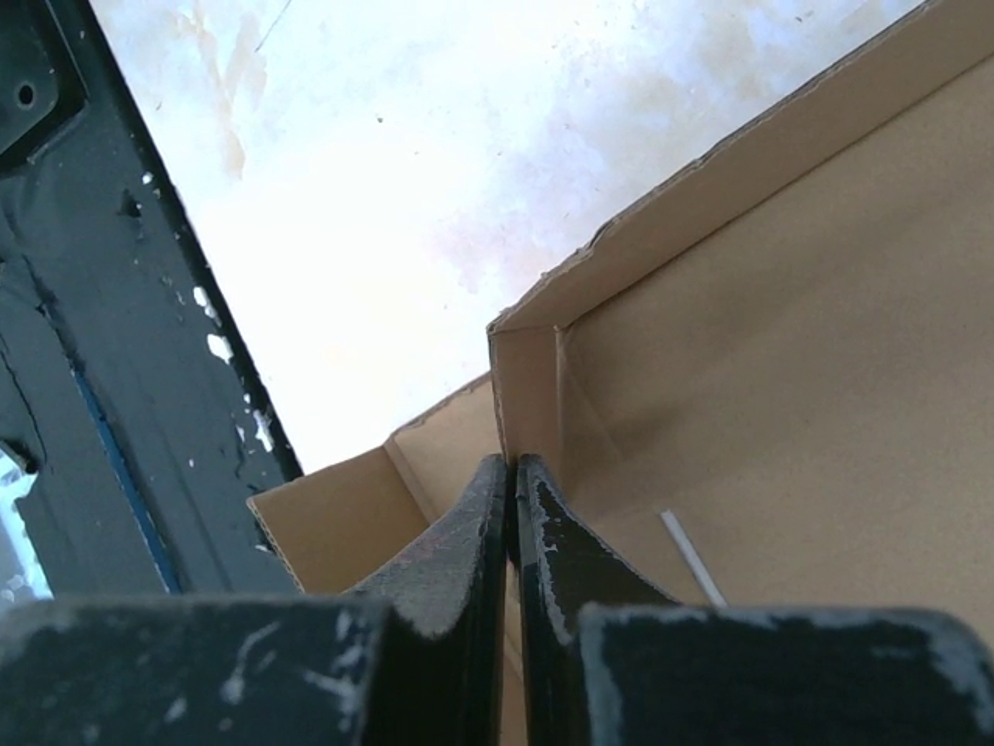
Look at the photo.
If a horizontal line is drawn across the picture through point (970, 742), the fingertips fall above it.
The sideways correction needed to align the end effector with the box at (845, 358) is 8.2 cm to the right.
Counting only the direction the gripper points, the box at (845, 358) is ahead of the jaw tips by 3.1 cm.
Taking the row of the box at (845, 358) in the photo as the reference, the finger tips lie below it.
